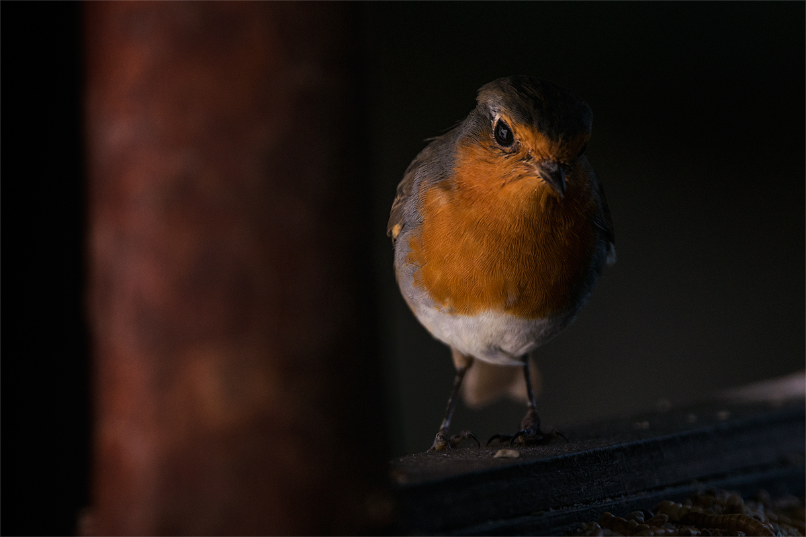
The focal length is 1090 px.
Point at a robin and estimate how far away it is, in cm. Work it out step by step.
Position in the image: (503, 234)
Edges: (471, 437), (525, 76)
Apparent size = sqrt((525 - 471)^2 + (437 - 76)^2) = 365 px
Real size ≈ 11.0 cm
Depth = focal length * real size / apparent size = 1090 * 11.0 / 365 = 32.8 cm
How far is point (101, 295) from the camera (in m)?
0.238
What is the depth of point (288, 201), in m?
0.238
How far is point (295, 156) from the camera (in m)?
0.238
